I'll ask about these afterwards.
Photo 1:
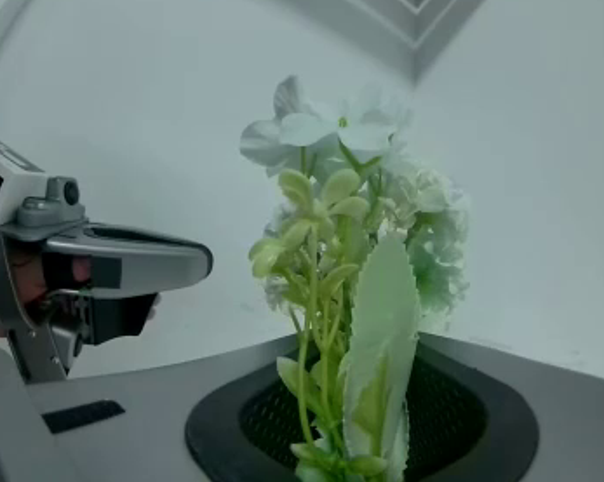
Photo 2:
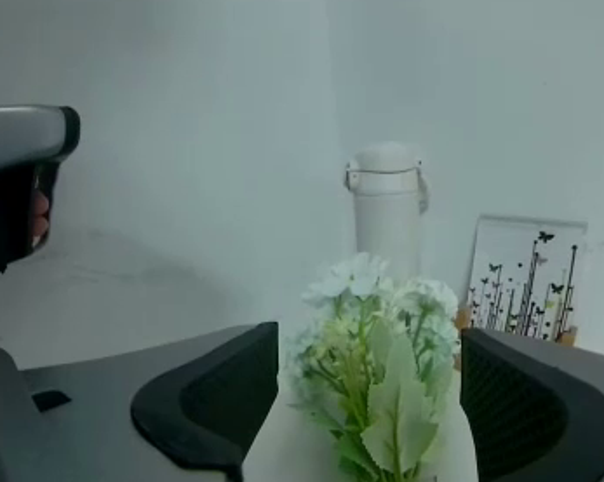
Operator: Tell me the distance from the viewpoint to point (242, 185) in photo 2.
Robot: about 301 mm
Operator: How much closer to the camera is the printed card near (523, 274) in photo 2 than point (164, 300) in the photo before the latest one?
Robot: 244 mm
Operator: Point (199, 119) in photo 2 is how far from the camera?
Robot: about 262 mm
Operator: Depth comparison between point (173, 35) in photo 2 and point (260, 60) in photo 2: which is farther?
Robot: point (260, 60) in photo 2
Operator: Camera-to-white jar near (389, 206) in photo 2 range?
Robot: about 229 mm
